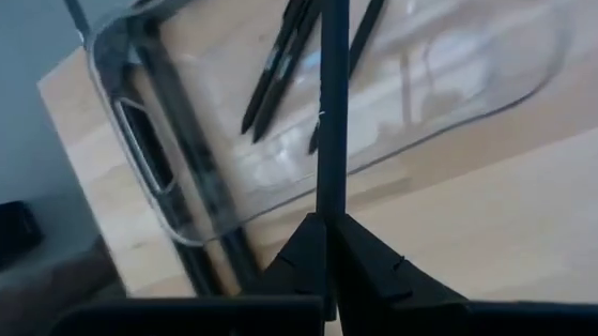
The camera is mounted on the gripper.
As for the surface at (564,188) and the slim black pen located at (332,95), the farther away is the surface at (564,188).
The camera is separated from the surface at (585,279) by 24.7 cm.
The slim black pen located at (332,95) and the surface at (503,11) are 20.0 cm apart.
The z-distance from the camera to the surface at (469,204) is 26.9 cm.
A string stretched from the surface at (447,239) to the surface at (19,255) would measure 192.1 cm.
